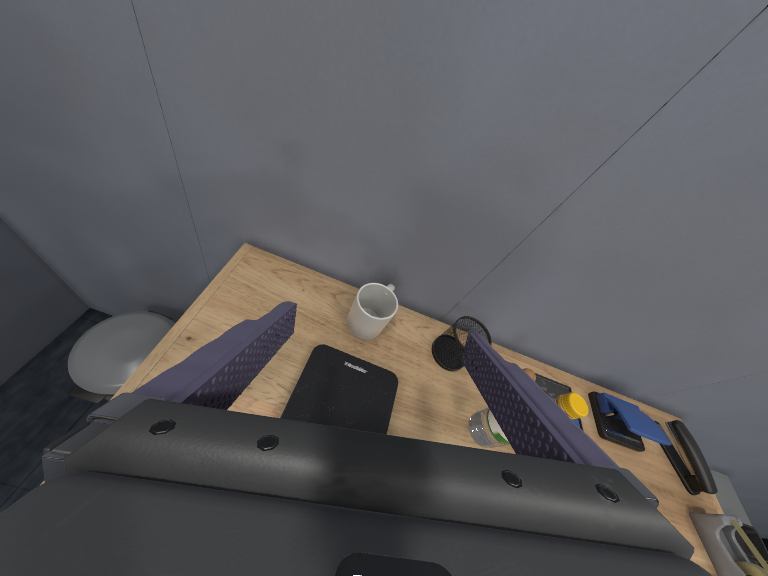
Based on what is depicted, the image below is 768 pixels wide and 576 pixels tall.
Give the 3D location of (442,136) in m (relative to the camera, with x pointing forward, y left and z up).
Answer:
(0.350, -0.075, 0.195)

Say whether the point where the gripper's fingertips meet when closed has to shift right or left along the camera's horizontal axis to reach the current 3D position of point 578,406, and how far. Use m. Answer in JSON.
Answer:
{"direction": "right", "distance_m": 0.259}

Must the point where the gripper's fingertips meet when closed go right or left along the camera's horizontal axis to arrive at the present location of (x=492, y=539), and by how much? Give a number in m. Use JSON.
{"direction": "right", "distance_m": 0.022}

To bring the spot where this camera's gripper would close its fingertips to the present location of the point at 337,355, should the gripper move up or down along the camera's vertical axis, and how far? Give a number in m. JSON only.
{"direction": "down", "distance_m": 0.090}

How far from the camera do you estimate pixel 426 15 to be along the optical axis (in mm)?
272

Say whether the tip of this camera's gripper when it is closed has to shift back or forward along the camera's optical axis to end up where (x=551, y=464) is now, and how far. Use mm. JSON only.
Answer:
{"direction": "back", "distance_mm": 133}

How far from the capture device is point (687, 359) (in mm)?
559

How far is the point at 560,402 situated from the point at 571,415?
0.02 m

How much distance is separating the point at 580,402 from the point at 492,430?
0.499ft

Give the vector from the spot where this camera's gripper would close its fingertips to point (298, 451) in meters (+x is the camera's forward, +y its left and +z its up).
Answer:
(-0.143, 0.017, -0.004)

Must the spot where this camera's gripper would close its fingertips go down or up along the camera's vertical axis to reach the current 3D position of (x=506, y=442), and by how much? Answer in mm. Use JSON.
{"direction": "down", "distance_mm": 222}

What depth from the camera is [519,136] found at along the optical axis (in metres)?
0.33

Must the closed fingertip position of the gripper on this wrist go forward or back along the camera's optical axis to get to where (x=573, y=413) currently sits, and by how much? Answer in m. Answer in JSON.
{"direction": "forward", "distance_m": 0.152}

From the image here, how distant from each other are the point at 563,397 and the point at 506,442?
13.8 cm

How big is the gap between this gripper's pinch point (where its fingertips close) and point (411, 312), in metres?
0.43

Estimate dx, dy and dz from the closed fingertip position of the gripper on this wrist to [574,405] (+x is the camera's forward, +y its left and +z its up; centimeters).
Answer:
(15.3, -25.3, -12.1)

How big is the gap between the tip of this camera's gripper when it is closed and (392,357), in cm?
36.3

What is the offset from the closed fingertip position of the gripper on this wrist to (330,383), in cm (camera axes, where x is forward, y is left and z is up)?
(26.0, 8.9, -13.0)

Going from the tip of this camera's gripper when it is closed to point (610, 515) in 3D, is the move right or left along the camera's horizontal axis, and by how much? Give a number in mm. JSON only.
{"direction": "right", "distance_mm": 53}

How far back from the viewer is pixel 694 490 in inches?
23.56
